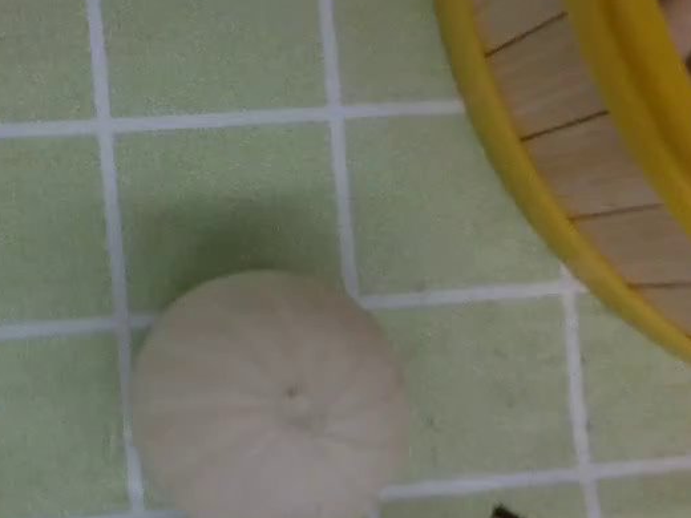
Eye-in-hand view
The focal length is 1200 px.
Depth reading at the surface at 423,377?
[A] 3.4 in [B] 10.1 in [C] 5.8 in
[B]
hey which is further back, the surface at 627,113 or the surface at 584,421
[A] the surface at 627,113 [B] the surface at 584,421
[B]
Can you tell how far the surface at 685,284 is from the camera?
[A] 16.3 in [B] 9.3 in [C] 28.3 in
[B]
